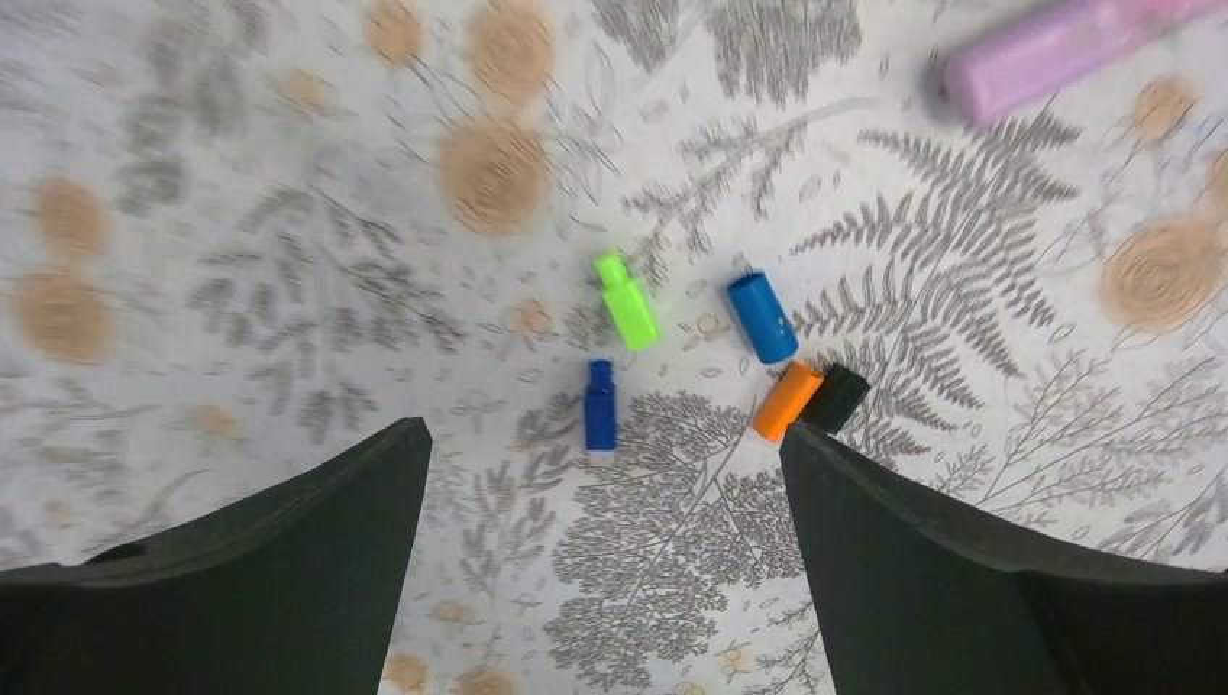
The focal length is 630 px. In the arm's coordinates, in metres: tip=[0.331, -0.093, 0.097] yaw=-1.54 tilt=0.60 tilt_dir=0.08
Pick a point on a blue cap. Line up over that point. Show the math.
Blue cap: at (752, 297)
Spot straight below the gripper: (620, 340)
Gap right in the picture ≈ 0.046 m
Gap up in the picture ≈ 0.020 m
Picture right, in the arm's axes = (cos(yaw), sin(yaw)) = (cos(-1.54), sin(-1.54)) = (0.031, -1.000)
Picture up, in the arm's axes = (-sin(yaw), cos(yaw)) = (1.000, 0.031)
Move = gap right * picture right + gap up * picture up = 0.046 * (0.031, -1.000) + 0.020 * (1.000, 0.031) = (0.021, -0.045) m
Goal = tip + move = (0.331, -0.093) + (0.021, -0.045) = (0.352, -0.138) m
Distance to move = sqrt(0.021^2 + (-0.045)^2) = 0.050 m
Already lined up (within 0.02 m)? 0.050 >= 0.02, so no
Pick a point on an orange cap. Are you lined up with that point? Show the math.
Orange cap: at (795, 390)
Spot straight below the gripper: (620, 340)
Gap right in the picture ≈ 0.065 m
Gap up in the picture ≈ -0.017 m
Picture right, in the arm's axes = (cos(yaw), sin(yaw)) = (cos(-1.54), sin(-1.54)) = (0.031, -1.000)
Picture up, in the arm's axes = (-sin(yaw), cos(yaw)) = (1.000, 0.031)
Move = gap right * picture right + gap up * picture up = 0.065 * (0.031, -1.000) + (-0.017) * (1.000, 0.031) = (-0.015, -0.066) m
Goal = tip + move = (0.331, -0.093) + (-0.015, -0.066) = (0.316, -0.159) m
Distance to move = sqrt((-0.015)^2 + (-0.066)^2) = 0.068 m
Lined up (within 0.02 m)? 0.068 >= 0.02, so no
